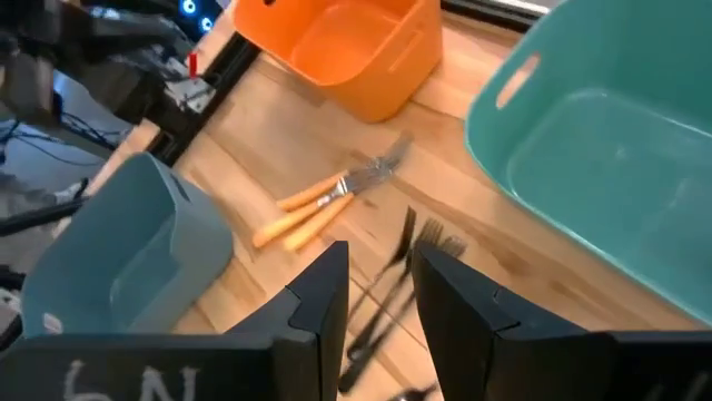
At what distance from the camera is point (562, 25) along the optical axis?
0.305m

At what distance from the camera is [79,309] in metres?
0.533

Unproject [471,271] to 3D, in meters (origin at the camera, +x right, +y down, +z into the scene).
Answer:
(0.027, 0.017, 0.085)

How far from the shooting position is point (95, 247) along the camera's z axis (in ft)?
1.761

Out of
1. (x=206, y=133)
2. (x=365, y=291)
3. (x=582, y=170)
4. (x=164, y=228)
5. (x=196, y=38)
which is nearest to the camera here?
(x=582, y=170)

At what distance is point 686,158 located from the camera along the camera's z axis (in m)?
0.316

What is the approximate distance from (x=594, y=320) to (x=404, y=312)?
17.3 centimetres

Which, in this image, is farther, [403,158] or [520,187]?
[403,158]

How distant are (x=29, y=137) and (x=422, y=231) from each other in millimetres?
1858

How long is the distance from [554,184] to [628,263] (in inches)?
3.66

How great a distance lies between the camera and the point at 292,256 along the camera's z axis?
18.48 inches

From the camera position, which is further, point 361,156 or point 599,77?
point 361,156

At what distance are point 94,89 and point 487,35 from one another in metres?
0.544

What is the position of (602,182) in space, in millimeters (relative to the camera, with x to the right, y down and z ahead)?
(236, -15, 341)

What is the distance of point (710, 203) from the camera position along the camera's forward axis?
0.982 ft

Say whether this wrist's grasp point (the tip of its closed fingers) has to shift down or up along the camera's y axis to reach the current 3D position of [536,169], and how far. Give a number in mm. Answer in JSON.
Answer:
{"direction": "up", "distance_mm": 47}

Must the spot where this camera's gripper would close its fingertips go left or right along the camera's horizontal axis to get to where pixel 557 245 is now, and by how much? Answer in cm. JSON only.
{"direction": "right", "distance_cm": 18.5}

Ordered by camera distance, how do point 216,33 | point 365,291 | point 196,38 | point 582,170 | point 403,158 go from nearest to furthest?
point 582,170, point 365,291, point 403,158, point 216,33, point 196,38

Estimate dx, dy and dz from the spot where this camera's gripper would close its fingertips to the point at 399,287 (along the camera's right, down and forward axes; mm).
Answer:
(40, 79, 286)

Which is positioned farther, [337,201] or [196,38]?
[196,38]

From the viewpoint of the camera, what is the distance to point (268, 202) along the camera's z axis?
51.8 cm

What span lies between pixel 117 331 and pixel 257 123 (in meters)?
0.385

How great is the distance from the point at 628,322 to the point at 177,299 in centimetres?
48.7

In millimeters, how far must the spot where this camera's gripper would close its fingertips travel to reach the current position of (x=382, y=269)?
310

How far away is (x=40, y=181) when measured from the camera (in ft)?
7.567

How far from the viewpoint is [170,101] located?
1.972 ft

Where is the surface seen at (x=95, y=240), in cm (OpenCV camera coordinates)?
(-38.2, 6.2, 53.1)
